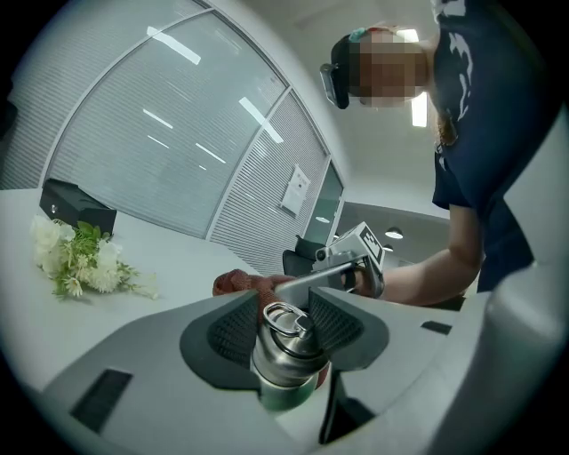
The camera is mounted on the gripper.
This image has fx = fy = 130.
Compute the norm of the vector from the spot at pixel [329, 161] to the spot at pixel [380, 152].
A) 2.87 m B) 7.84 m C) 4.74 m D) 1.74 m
D

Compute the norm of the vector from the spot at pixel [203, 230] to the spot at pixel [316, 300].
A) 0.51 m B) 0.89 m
B

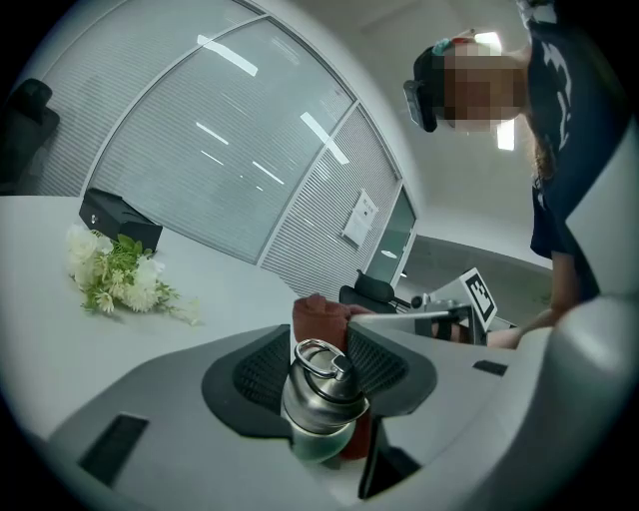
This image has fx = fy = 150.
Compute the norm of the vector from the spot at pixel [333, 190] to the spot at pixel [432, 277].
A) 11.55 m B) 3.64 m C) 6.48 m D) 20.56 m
B

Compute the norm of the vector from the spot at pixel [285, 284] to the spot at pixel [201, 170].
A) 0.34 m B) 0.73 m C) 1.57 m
B

